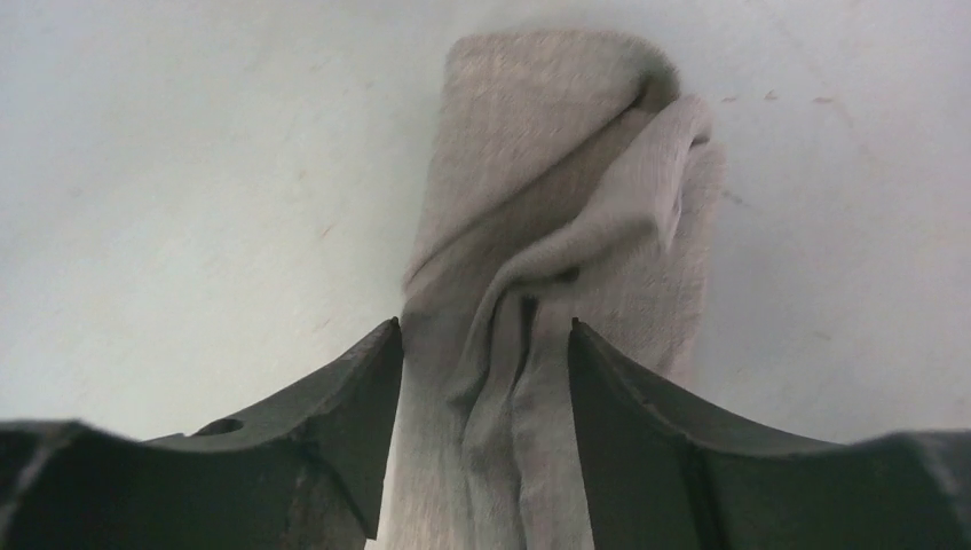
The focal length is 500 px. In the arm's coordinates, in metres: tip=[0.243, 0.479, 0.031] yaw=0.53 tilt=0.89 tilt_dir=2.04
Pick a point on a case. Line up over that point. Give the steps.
Case: at (562, 150)
Where the gripper would land: (483, 330)
Gap right in the image ≈ 0.021 m
Gap up in the image ≈ 0.051 m
Image right, in the arm's axes = (cos(yaw), sin(yaw)) = (cos(0.53), sin(0.53)) = (0.863, 0.506)
Image up, in the arm's axes = (-sin(yaw), cos(yaw)) = (-0.506, 0.863)
Move = gap right * image right + gap up * image up = 0.021 * (0.863, 0.506) + 0.051 * (-0.506, 0.863) = (-0.008, 0.055) m
Target = tip + move = (0.243, 0.479) + (-0.008, 0.055) = (0.235, 0.534) m
Distance to move = sqrt((-0.008)^2 + 0.055^2) = 0.056 m
Lined up to begin with (within 0.02 m)? 0.056 >= 0.02, so no
